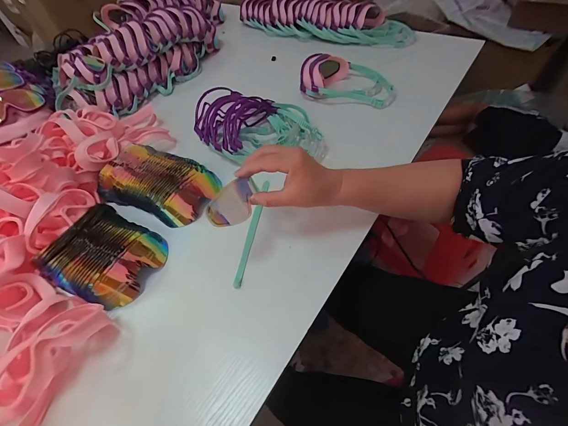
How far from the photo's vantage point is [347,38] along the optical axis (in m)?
0.86

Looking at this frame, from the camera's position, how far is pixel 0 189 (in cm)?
41.2

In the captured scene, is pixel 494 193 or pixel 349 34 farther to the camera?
pixel 349 34

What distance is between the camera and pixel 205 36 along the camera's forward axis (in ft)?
2.83

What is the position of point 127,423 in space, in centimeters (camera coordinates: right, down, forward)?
(-18.4, 24.9, 34.1)

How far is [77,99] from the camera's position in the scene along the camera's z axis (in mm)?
675

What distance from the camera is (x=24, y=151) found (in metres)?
0.47

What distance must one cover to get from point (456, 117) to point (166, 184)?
1.79 metres

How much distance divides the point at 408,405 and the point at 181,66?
91.9 centimetres

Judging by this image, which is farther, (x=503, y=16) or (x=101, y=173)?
(x=503, y=16)

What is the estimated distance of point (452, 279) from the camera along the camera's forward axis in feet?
3.77

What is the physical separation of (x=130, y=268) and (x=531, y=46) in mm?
2165

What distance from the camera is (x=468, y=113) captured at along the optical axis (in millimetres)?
1727

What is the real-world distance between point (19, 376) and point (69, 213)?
0.22 meters

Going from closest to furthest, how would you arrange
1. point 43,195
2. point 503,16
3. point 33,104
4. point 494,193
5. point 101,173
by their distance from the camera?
point 494,193 < point 43,195 < point 101,173 < point 33,104 < point 503,16

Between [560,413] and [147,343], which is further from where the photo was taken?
[147,343]

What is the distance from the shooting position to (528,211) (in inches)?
11.65

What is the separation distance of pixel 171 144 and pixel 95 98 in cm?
25.7

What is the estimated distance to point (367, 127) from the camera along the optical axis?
3.065 ft

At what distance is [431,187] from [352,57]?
663 millimetres

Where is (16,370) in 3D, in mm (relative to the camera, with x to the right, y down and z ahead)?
(-315, 186, 339)

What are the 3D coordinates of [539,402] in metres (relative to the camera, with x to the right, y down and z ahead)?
(0.186, 0.138, 0.210)

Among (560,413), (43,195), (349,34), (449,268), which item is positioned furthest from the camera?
(449,268)
